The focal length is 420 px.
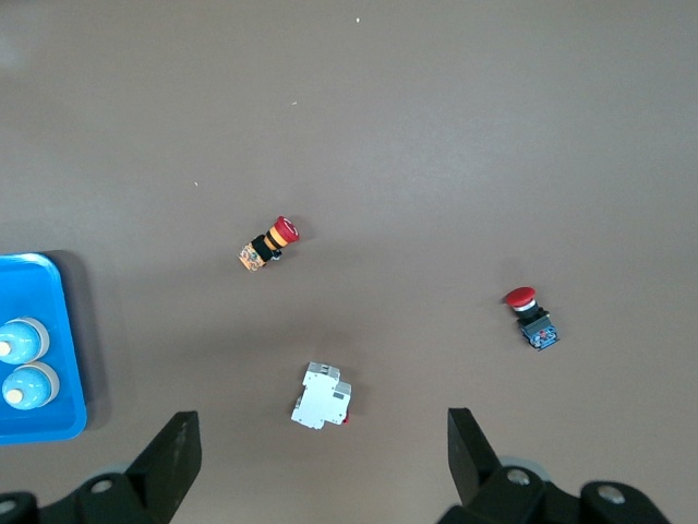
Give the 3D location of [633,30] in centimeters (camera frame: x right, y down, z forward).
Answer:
(34.2, -28.3, 50.8)

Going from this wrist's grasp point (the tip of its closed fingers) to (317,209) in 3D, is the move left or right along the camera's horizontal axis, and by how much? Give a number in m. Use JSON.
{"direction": "left", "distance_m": 0.033}

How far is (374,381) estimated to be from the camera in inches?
23.06

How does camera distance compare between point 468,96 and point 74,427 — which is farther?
point 74,427

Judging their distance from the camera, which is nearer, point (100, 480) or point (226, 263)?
point (100, 480)

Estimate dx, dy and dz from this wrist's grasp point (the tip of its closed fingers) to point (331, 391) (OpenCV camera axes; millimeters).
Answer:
(-16, 108, 390)

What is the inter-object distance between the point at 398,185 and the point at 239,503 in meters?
0.52

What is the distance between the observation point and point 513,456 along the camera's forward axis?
0.59 metres

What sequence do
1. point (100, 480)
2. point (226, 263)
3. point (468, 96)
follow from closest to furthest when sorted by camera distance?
1. point (100, 480)
2. point (468, 96)
3. point (226, 263)

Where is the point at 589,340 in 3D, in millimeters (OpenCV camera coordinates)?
(321, 103, 564)

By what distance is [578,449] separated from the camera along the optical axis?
1.927ft

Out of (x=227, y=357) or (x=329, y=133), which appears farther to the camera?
(x=227, y=357)

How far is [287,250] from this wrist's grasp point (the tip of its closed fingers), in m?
0.41

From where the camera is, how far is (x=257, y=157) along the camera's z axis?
0.55 m

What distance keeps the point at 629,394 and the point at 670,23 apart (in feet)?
1.55

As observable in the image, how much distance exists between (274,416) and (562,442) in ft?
1.34

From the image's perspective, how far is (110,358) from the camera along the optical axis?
597 millimetres

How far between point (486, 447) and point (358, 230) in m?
0.45

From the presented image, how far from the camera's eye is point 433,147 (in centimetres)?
53.7

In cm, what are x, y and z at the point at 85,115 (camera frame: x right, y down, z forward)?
(-35.0, -19.5, 55.0)

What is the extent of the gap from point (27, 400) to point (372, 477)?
0.49m

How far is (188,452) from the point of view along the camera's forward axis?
13.9 centimetres

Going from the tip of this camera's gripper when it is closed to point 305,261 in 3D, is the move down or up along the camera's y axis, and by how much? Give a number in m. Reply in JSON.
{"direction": "up", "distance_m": 0.063}

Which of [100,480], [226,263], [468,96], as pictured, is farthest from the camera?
[226,263]

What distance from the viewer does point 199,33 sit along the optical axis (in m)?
0.53

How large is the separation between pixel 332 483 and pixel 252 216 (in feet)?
1.31

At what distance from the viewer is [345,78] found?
20.85 inches
